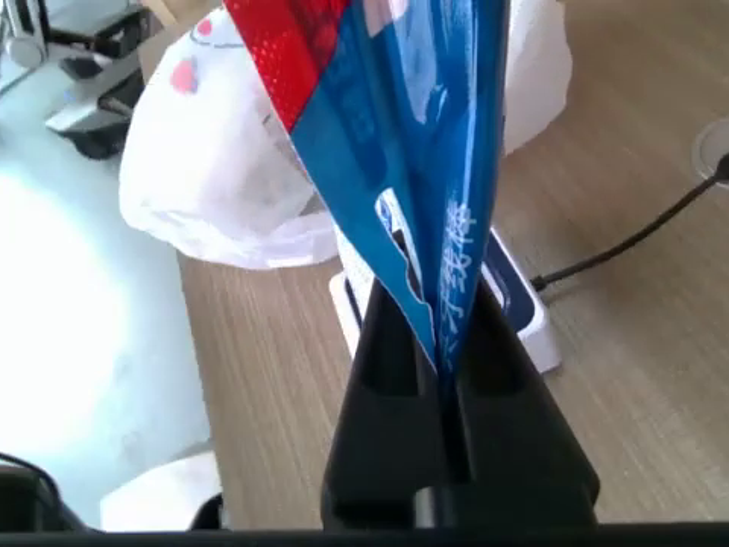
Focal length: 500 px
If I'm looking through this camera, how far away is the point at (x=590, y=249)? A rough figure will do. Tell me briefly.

I'd estimate 28 centimetres.

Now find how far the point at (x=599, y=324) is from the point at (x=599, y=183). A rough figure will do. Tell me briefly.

About 9 centimetres, straight-line.

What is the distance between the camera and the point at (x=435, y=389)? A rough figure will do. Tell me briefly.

Looks like 8 centimetres.

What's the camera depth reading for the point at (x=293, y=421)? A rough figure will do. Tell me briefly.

Somewhere near 29 centimetres.

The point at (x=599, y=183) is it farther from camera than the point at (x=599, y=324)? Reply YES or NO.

YES

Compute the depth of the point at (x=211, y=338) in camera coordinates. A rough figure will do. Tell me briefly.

Around 34 centimetres.

